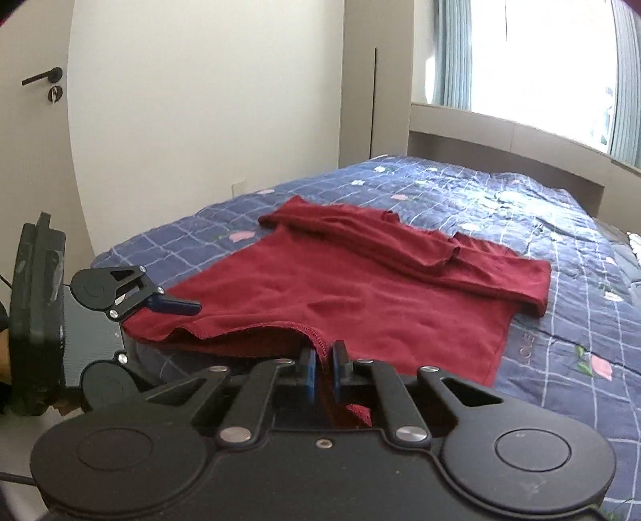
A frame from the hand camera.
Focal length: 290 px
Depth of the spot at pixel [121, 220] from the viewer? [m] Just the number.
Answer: 1.074
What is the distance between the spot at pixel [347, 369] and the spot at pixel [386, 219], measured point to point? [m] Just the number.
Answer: 0.527
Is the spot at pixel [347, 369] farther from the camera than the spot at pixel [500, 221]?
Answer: no
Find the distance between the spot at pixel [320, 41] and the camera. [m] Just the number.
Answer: 1.552
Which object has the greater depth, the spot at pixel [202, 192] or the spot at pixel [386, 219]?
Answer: spot at pixel [202, 192]
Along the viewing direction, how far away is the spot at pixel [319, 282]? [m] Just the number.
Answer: 0.393
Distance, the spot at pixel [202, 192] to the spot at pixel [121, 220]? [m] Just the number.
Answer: 0.450
